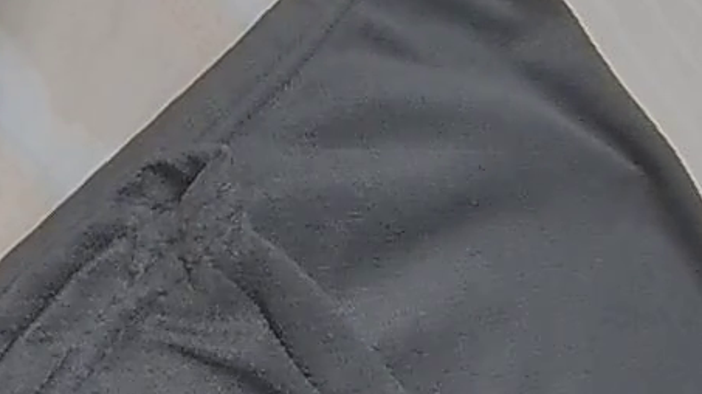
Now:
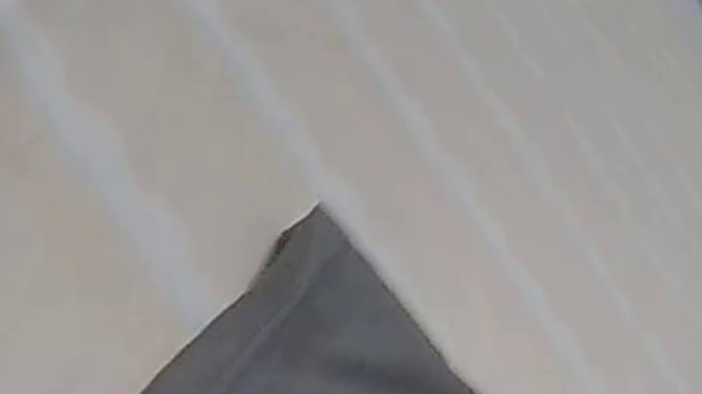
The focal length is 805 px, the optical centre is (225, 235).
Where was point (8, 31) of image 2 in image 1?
out of view
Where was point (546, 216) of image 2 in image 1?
out of view
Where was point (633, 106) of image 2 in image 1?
out of view
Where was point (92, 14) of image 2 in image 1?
out of view
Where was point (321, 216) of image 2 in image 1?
out of view
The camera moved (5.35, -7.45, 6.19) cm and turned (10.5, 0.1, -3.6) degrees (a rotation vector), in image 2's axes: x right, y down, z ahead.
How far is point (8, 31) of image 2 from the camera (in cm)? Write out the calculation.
Same point in image 1: out of view, so can't triangulate
Estimated depth ≈ 20.5 cm
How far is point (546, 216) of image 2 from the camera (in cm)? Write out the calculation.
Same point in image 1: out of view, so can't triangulate
Estimated depth ≈ 35.8 cm
